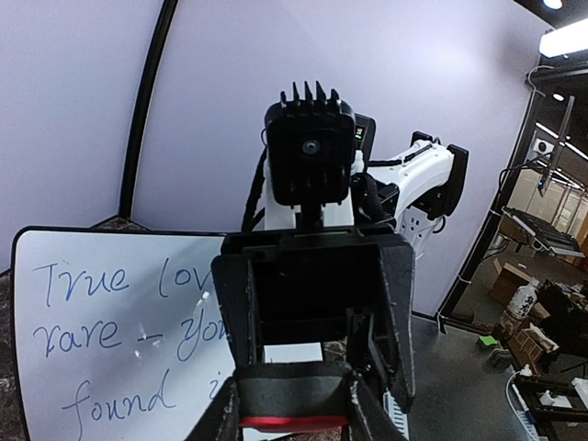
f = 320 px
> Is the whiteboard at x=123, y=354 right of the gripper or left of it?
left
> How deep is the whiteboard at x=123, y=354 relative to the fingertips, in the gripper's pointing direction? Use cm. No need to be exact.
Around 15 centimetres forward.
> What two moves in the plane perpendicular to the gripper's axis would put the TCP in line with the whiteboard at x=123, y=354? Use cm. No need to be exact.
Go 19 centimetres left and 18 centimetres down.
